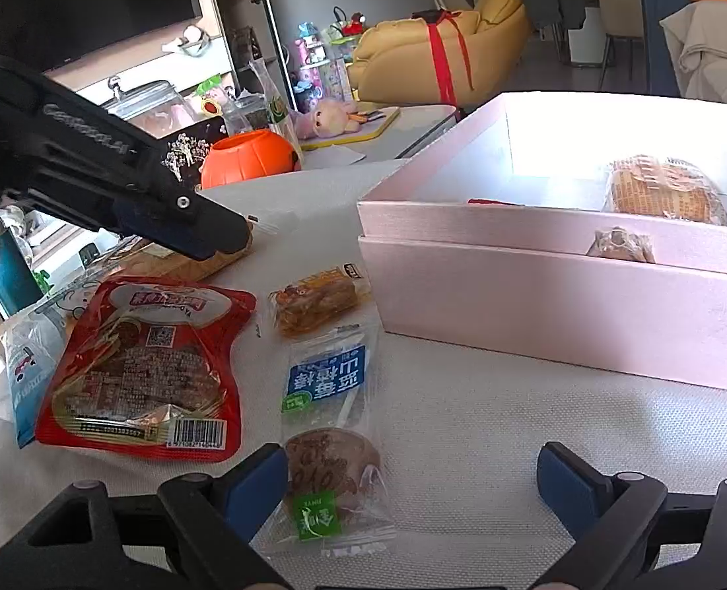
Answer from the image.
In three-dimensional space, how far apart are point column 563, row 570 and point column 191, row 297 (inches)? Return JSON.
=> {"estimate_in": 9.3}
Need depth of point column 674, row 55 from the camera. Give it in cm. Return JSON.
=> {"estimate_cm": 129.9}
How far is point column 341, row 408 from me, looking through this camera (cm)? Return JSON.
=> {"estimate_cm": 19.7}
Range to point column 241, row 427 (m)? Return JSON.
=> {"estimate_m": 0.202}
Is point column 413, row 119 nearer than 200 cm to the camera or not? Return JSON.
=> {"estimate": true}
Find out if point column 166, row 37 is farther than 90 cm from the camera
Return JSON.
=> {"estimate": true}
